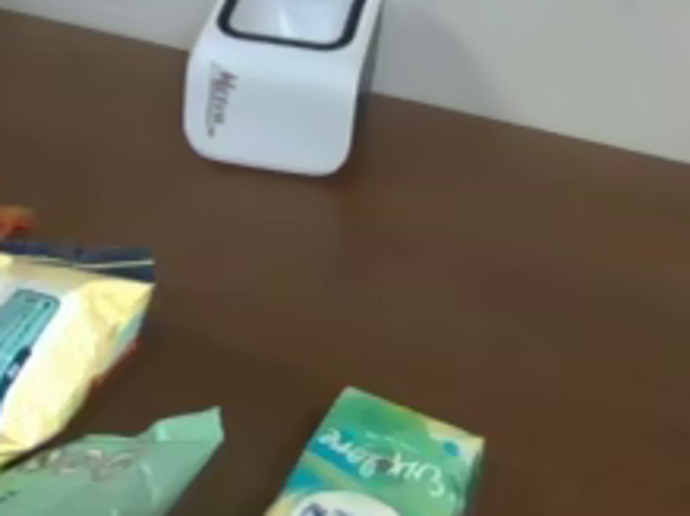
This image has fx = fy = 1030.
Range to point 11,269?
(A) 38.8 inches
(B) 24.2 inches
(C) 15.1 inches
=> C
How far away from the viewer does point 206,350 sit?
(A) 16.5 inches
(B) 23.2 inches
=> A
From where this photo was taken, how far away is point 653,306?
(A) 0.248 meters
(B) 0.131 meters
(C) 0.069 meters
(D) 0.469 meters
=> D
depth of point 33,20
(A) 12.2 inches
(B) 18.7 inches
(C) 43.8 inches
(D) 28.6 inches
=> D
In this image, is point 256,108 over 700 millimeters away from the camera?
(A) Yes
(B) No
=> B
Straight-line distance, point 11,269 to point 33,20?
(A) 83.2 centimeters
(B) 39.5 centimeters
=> B
